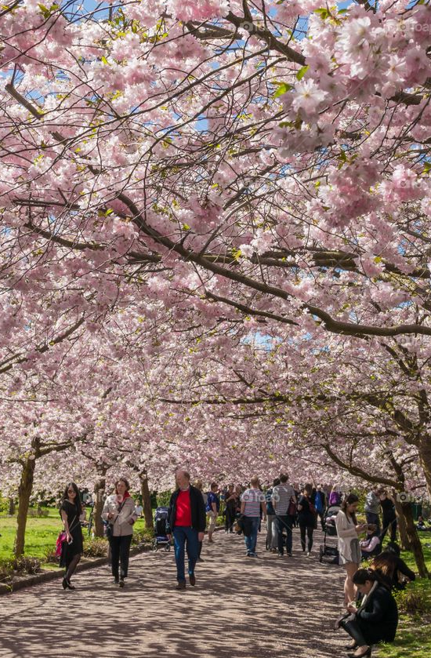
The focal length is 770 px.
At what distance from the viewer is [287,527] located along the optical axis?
2048 centimetres

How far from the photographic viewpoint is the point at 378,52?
2816 mm

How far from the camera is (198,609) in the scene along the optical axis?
11.1 m

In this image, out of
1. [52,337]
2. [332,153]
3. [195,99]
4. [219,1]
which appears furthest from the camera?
[52,337]

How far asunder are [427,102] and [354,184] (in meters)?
0.85

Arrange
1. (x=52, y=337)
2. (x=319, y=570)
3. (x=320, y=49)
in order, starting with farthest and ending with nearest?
(x=319, y=570) → (x=52, y=337) → (x=320, y=49)

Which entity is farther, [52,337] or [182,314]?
[52,337]

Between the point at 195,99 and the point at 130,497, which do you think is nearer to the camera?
the point at 195,99

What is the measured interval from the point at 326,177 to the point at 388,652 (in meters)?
5.60

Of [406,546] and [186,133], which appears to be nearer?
[186,133]

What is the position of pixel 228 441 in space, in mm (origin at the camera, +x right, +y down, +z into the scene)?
(276, 2426, 16668)

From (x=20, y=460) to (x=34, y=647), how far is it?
9653 millimetres

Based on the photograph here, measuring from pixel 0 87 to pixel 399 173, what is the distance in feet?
11.5

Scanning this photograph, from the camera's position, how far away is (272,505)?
20.6 m

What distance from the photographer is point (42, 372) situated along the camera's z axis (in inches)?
451

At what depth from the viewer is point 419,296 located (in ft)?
22.8

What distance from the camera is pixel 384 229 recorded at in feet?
20.2

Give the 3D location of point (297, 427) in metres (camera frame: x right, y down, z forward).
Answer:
(1.27, 1.52, 12.04)

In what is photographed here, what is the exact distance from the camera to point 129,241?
6131 millimetres

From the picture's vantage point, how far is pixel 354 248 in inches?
263

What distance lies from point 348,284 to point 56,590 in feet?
26.1

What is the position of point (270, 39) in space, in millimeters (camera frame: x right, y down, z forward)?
(301, -1574, 4114)

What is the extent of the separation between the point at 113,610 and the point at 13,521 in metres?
33.3
